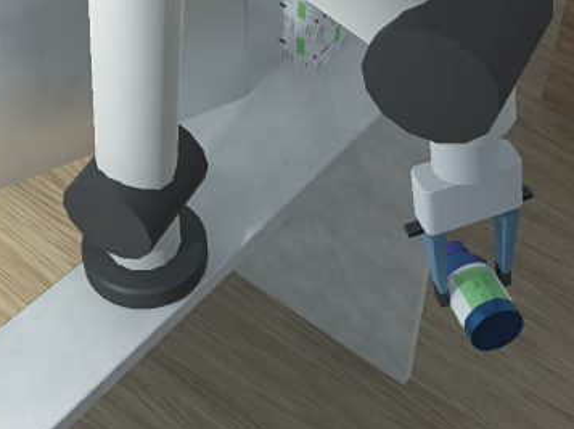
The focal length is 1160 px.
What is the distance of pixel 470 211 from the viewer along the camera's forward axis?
94.2 cm

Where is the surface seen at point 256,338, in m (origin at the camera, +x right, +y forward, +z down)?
(-0.059, 2.235, 0.238)

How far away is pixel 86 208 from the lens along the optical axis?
114.1cm

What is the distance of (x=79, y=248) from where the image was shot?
1283 mm

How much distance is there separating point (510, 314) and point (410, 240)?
876 millimetres

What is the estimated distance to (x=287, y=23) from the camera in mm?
1430

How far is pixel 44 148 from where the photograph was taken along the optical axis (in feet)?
4.341

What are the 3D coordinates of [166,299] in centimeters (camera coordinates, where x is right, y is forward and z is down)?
(-12.7, 122.5, 9.0)

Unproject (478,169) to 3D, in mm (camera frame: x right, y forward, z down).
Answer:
(147, 900, -35)

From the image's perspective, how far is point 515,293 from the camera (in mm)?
2311

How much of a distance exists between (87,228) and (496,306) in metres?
0.424

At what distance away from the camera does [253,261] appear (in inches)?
88.75

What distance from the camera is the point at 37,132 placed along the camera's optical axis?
1.299m

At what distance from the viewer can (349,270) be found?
2.044m

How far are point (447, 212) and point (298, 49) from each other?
22.29 inches
